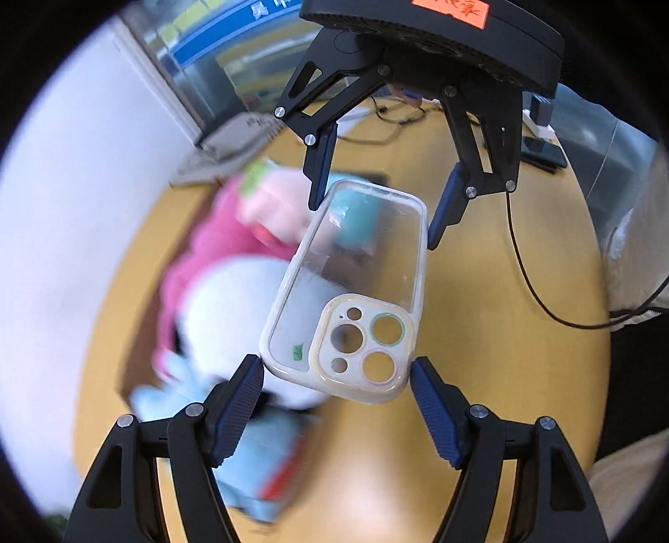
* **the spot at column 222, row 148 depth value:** 28.0 inches
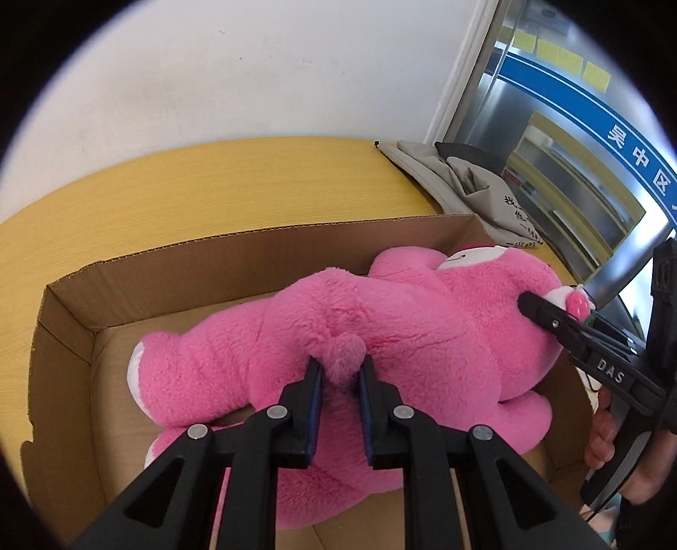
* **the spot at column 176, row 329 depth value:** 7.9 inches
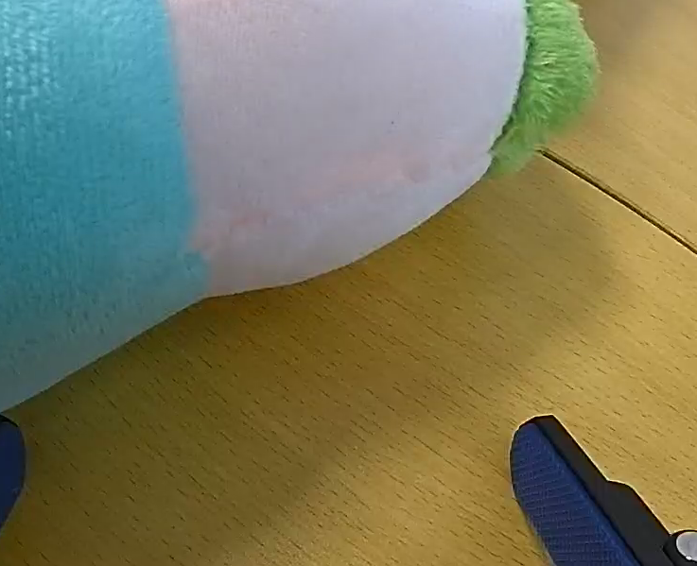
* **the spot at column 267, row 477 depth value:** 4.5 inches
